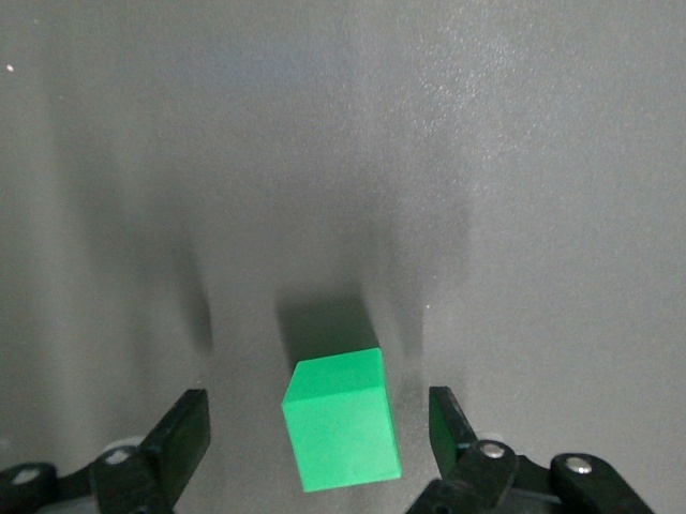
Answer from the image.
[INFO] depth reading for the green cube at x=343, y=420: 5.3 inches.
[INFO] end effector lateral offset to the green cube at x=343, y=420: 0.4 inches right.
